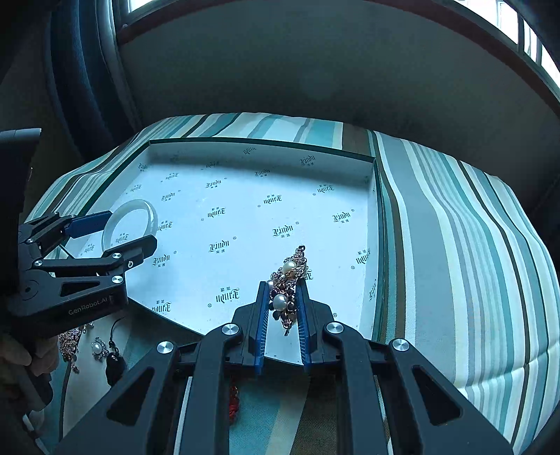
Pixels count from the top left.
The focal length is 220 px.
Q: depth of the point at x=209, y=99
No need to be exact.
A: Approx. 607 mm
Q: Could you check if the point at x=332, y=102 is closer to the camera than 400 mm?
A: No
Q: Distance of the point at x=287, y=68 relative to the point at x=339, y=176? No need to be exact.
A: Approx. 485 mm
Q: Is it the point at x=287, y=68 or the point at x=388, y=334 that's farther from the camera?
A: The point at x=287, y=68
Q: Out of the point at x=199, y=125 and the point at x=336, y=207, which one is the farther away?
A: The point at x=199, y=125
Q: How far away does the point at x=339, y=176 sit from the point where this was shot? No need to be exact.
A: Approx. 237 mm
